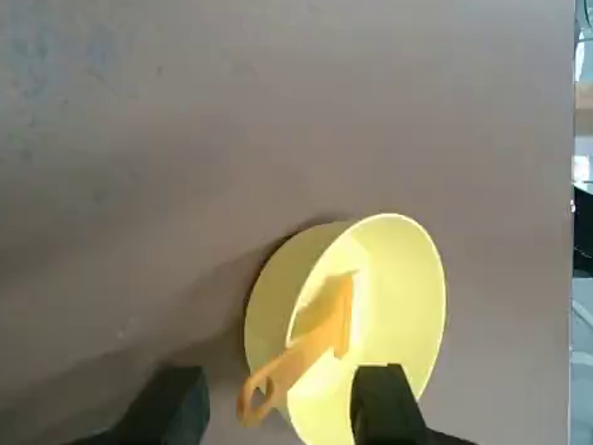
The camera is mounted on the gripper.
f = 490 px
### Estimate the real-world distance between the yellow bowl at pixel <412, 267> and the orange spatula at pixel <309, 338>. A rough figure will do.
3 inches

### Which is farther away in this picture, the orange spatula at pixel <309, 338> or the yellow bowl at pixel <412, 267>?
the yellow bowl

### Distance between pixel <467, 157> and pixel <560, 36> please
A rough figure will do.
8 inches

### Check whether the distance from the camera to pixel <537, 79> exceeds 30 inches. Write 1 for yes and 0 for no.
0

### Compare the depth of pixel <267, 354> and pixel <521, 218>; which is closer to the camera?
pixel <267, 354>

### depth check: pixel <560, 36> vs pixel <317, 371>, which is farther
pixel <560, 36>

